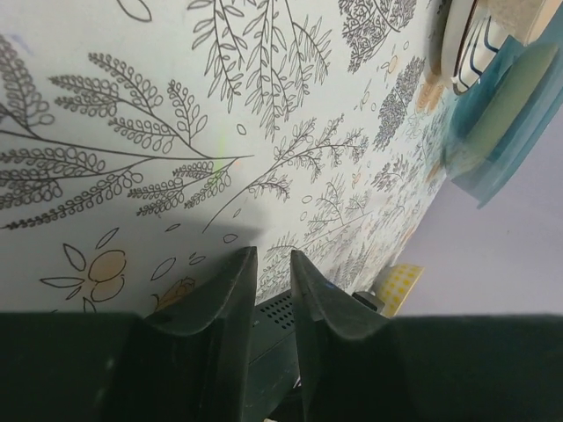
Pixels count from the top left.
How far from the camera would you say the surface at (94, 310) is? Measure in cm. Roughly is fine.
around 9 cm

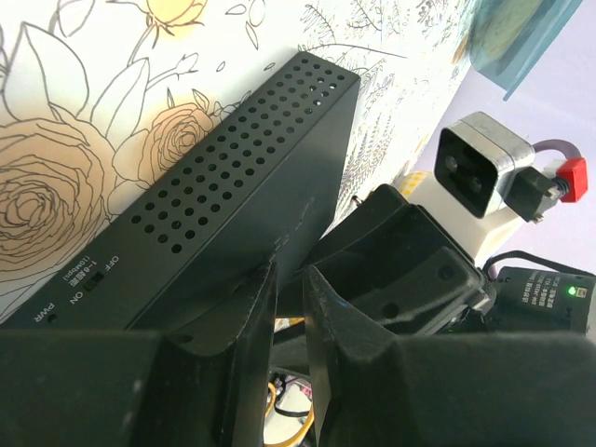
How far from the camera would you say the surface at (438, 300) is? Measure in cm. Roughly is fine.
around 17 cm

